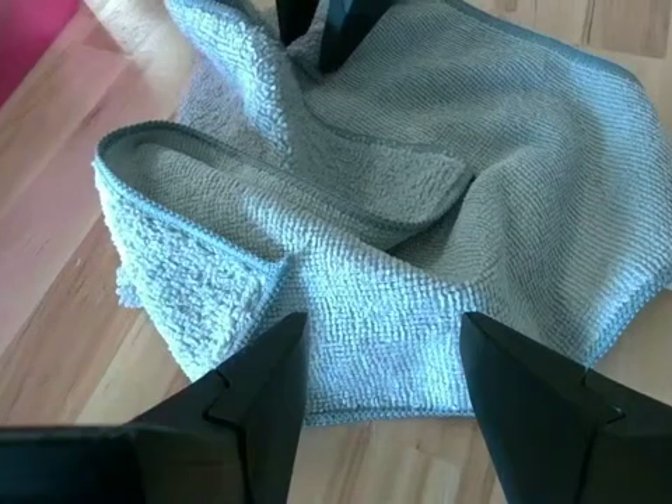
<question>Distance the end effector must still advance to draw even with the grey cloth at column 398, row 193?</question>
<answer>8.3 cm.</answer>
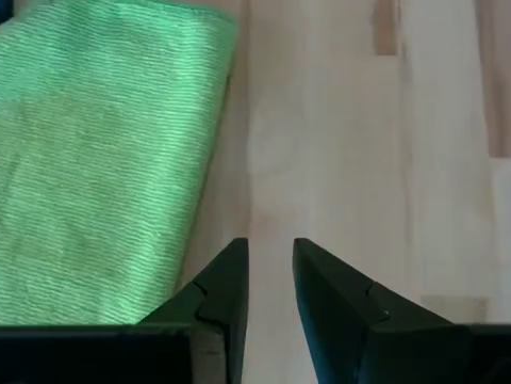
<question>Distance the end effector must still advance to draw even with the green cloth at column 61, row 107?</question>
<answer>9.5 cm.</answer>
